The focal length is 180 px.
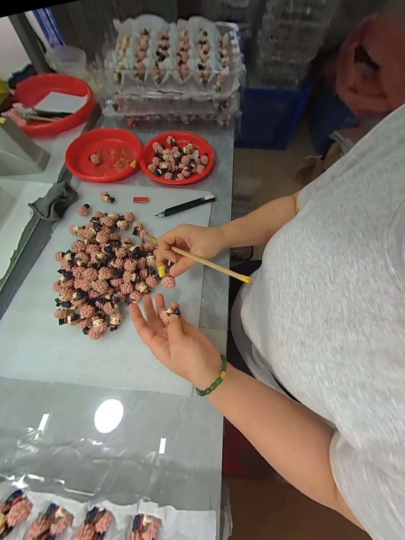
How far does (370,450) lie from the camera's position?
5.97 inches

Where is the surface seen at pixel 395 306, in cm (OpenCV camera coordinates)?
(14.4, 2.7, 13.9)

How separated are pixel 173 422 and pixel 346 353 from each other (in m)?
0.25

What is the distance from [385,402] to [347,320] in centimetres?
5.9

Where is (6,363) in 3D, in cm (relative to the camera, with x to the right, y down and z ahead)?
(-30.7, 14.5, 29.4)

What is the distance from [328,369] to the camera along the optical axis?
0.17m

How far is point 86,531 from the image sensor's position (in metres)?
0.20

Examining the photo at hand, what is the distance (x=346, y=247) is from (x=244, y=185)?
2.991 feet

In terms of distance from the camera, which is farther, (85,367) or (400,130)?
(85,367)

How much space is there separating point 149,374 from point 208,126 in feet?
2.00

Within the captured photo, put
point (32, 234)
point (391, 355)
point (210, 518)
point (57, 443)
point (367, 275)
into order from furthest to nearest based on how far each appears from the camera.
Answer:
point (32, 234), point (57, 443), point (210, 518), point (367, 275), point (391, 355)

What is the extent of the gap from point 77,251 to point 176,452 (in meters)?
0.34

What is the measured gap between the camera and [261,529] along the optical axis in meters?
0.30

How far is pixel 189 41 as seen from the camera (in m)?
0.45

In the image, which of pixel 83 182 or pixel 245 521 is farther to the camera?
pixel 83 182

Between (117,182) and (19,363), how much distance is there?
15.51 inches

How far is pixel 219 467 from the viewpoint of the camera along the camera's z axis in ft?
0.86

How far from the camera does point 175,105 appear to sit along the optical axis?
0.46m

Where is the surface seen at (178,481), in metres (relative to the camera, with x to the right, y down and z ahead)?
(-0.031, 0.277, 0.251)

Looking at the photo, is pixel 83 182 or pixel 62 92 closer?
pixel 83 182

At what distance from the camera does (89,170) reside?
1.454 ft

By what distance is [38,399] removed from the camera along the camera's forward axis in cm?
28.8

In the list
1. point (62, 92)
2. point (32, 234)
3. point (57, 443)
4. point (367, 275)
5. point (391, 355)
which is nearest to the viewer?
point (391, 355)
